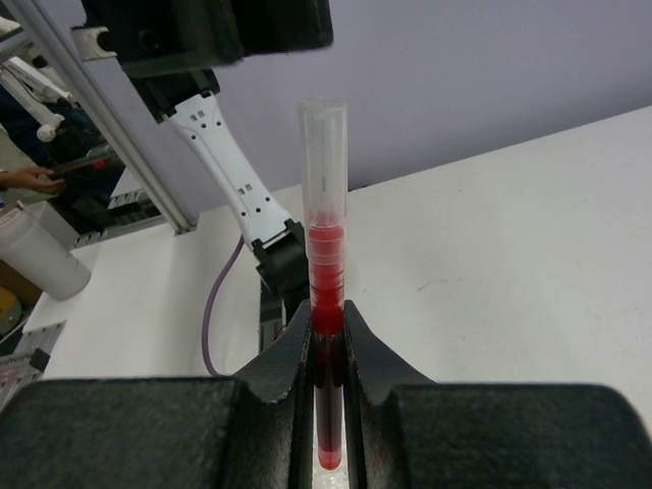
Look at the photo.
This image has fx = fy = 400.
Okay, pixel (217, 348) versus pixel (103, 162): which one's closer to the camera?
pixel (217, 348)
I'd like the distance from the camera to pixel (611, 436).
about 31mm
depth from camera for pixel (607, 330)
about 458mm
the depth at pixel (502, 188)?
about 658mm
